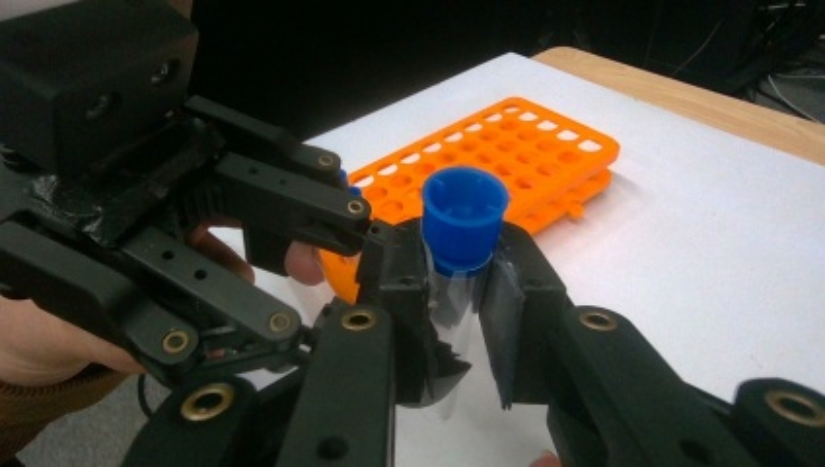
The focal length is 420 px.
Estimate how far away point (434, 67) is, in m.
1.280
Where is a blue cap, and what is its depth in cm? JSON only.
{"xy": [466, 193], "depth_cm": 6.9}
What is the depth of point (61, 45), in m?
0.104
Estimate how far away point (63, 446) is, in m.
1.086
